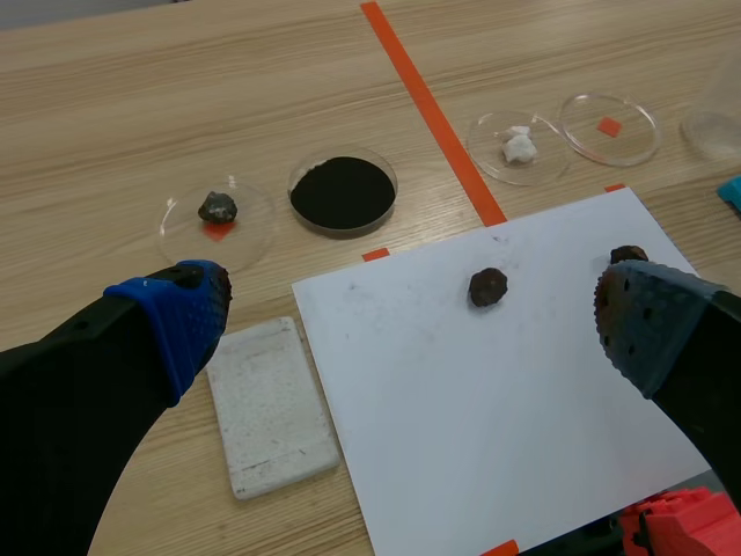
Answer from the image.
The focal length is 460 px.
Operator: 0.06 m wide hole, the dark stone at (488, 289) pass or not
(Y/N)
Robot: Y
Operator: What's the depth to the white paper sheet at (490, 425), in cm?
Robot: 28.8 cm
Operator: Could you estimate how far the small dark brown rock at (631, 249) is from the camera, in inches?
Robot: 13.1 in
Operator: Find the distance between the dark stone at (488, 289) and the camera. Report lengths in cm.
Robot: 31.8 cm
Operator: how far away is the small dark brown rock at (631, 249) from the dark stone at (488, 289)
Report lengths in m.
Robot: 0.115 m
